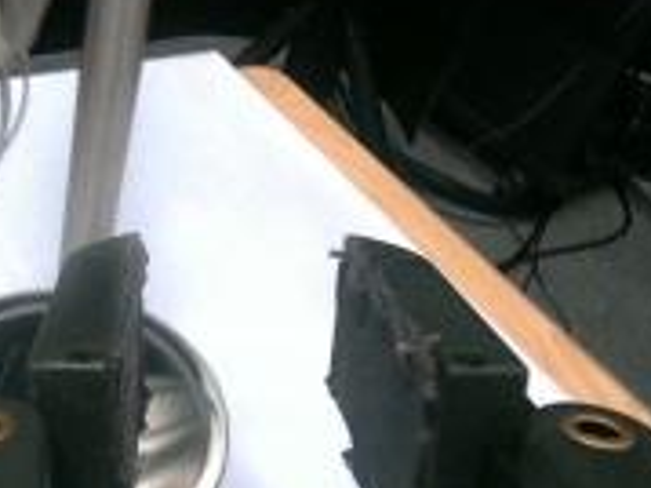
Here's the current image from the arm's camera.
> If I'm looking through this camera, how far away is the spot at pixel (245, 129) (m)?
Roughly 0.548 m
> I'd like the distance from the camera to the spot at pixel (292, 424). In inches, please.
Roughly 14.8 in
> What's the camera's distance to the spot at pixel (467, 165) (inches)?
Roughly 71.6 in
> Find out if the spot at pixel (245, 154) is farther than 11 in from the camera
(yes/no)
Yes
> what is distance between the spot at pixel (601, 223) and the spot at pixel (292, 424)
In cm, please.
Roughly 158.8 cm
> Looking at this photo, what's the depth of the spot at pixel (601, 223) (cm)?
Roughly 184.4 cm
